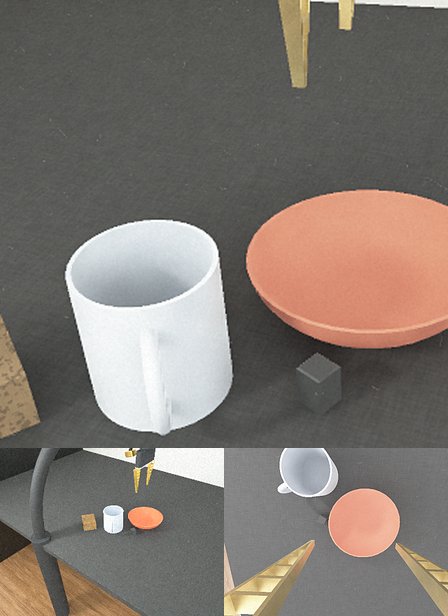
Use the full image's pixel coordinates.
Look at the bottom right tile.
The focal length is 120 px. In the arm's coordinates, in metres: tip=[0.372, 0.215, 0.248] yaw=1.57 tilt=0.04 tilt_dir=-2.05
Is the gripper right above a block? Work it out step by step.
Block: at (323, 519)
Where the gripper would land: (353, 514)
Gap right in the picture ≈ -0.075 m
Gap up in the picture ≈ -0.010 m
Picture right, in the arm's axes = (cos(yaw), sin(yaw)) = (cos(1.57), sin(1.57)) = (0.001, 1.000)
Picture up, in the arm's axes = (-sin(yaw), cos(yaw)) = (-1.000, 0.001)
Move = gap right · picture right + gap up · picture up = -0.075 · (0.001, 1.000) + (-0.010) · (-1.000, 0.001) = (0.010, -0.075) m
New position = tip + move = (0.372, 0.215) + (0.010, -0.075) = (0.382, 0.140) m
Distance to move = √(0.010² + (-0.075)²) = 0.076 m
Lined up (within 0.02 m)? 0.076 ≥ 0.02, so no
